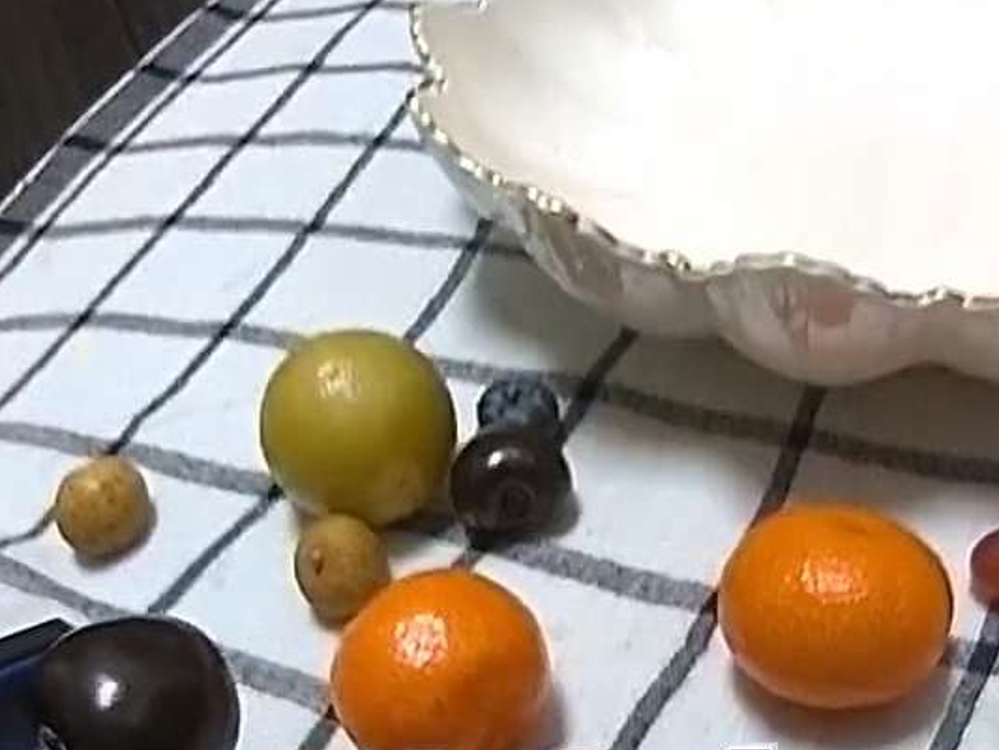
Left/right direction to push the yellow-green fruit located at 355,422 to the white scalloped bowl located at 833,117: right.
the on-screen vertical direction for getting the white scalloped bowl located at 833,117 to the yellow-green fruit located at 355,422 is down
